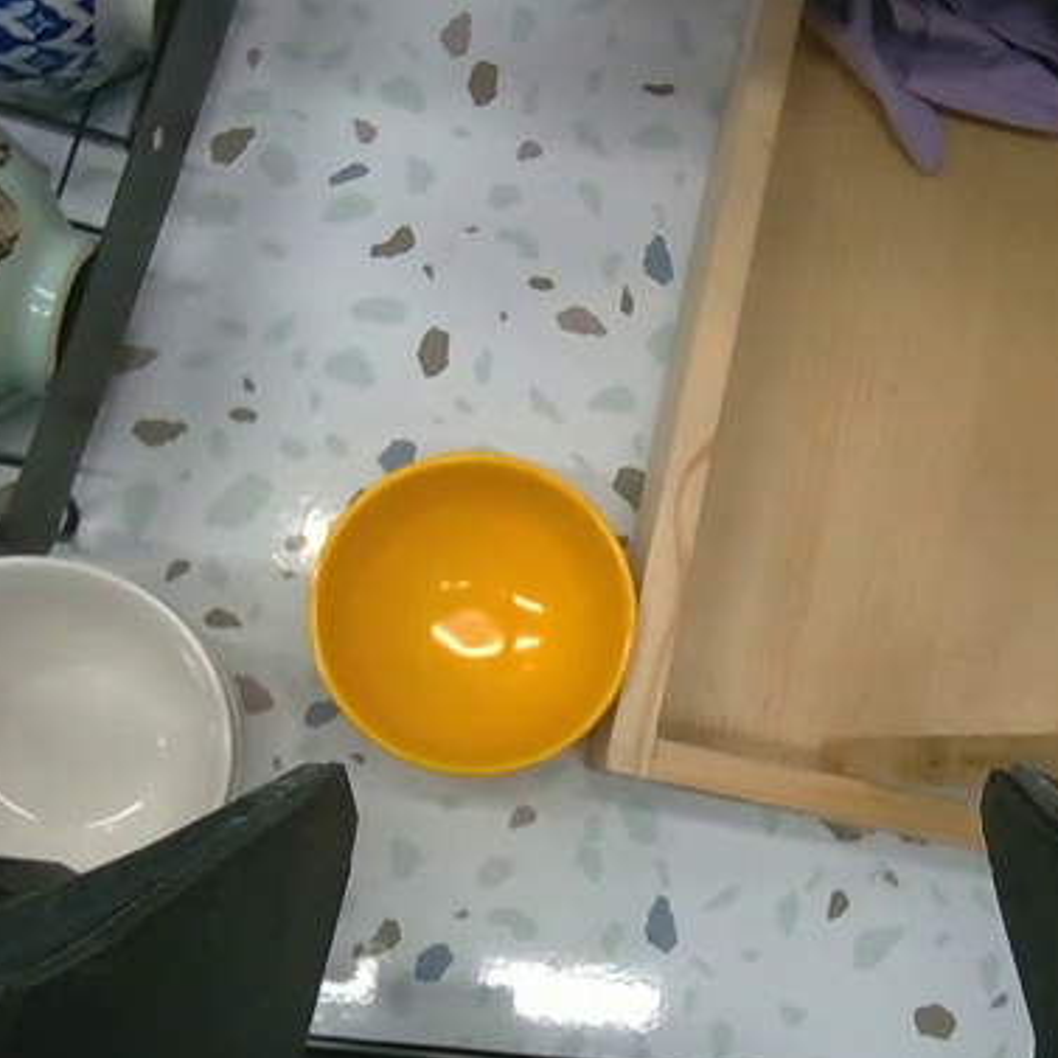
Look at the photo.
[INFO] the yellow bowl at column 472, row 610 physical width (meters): 0.109
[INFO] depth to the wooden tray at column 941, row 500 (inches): 18.8
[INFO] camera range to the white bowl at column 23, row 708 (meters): 0.389
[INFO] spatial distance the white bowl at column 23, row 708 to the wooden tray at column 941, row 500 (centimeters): 36.8
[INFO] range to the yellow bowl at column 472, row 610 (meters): 0.412
